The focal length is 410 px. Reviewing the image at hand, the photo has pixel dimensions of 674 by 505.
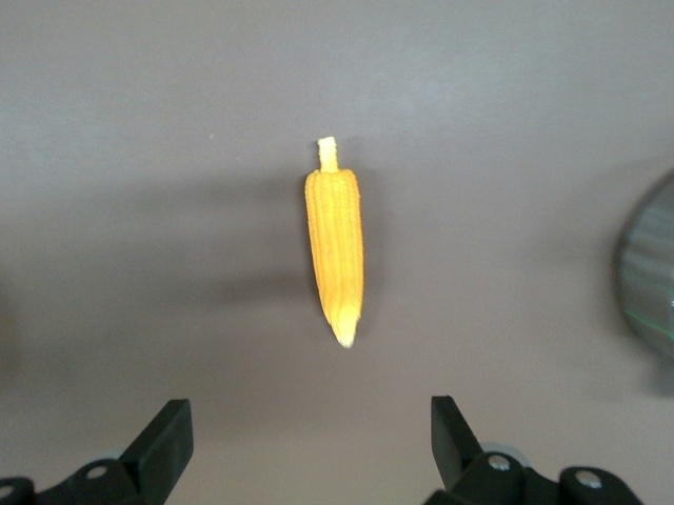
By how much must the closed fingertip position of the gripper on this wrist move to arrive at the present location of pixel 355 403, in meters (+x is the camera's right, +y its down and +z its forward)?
(0.029, 0.113, 0.307)

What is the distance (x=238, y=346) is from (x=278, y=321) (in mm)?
55

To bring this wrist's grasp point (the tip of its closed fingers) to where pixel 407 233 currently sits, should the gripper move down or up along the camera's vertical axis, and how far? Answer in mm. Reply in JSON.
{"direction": "up", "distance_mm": 81}

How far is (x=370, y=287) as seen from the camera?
43.0 centimetres

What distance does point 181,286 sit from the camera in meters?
0.43

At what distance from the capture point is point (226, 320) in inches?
17.41

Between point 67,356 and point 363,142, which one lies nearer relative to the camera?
point 363,142

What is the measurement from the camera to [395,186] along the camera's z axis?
1.313 feet

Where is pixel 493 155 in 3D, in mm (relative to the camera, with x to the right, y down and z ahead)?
(147, -95, 389)

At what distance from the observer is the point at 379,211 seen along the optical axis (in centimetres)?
40.7

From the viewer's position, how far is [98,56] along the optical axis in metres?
0.37

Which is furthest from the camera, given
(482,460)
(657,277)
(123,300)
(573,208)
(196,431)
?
(196,431)

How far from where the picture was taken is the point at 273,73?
37.1 cm

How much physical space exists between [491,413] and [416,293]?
18.0 centimetres

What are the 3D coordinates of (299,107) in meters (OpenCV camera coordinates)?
(-0.037, -0.137, 0.380)

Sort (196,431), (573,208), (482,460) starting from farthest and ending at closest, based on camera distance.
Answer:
1. (196,431)
2. (573,208)
3. (482,460)

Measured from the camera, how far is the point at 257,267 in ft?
1.39

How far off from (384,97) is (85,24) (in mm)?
276

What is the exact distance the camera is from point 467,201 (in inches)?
15.86

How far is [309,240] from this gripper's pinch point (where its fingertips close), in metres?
0.26

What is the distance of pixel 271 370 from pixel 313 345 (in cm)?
5.8

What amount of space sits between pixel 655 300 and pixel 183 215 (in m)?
0.45

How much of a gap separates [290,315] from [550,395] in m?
0.31

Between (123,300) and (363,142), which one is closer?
(363,142)

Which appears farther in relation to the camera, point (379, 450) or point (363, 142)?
point (379, 450)

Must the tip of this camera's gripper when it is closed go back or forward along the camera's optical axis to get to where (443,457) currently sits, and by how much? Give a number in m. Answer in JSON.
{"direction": "back", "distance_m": 0.032}

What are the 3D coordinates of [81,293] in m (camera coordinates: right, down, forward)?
(-0.278, 0.042, 0.435)
